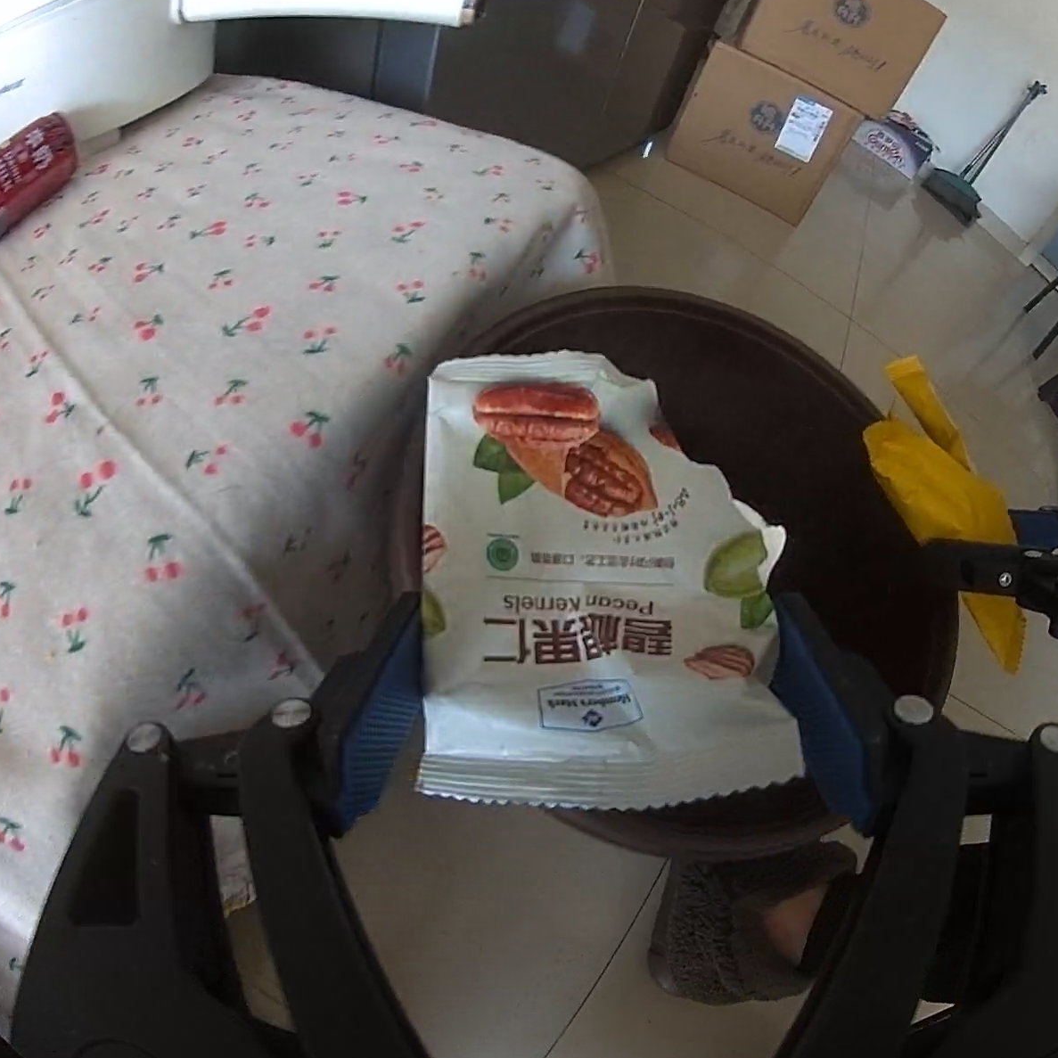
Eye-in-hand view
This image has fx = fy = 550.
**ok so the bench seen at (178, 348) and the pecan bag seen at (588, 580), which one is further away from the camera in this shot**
The bench.

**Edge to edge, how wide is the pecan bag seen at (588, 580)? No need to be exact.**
0.07 m.

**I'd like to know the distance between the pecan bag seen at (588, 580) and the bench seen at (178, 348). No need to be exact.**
0.15 m.

